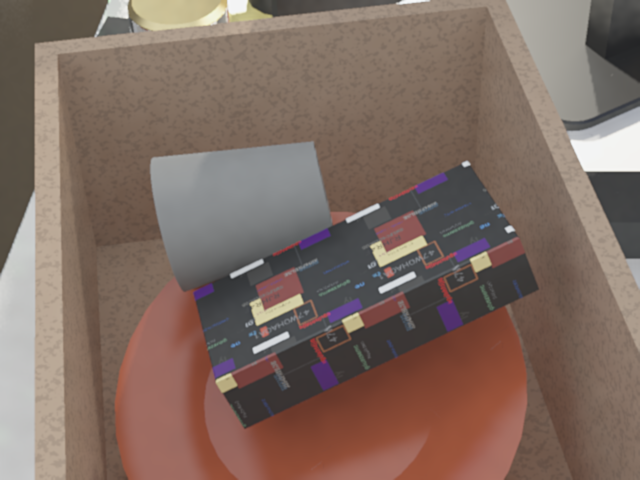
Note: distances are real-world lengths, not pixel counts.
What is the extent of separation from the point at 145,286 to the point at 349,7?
0.240 m

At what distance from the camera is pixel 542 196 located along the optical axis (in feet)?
2.506

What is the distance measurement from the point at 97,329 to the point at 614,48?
48.4 cm

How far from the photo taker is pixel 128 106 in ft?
2.787

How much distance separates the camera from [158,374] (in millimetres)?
763

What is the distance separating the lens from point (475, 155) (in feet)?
3.036

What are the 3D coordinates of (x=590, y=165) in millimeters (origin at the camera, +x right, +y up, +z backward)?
(203, 56, -983)

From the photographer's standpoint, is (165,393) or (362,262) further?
(165,393)

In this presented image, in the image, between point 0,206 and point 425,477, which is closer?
point 425,477

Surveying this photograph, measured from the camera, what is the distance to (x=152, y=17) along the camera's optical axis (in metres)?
0.945

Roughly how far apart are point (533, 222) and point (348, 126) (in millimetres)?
161

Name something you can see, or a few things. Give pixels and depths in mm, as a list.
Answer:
- cup (236, 207): 726 mm

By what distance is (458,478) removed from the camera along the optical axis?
707 mm

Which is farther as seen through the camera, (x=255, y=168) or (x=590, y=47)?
(x=590, y=47)

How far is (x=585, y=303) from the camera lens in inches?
27.75

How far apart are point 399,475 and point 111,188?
0.303 m

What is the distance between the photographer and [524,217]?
0.811m

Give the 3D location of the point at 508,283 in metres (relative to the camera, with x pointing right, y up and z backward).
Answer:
(0.098, -0.023, -0.684)
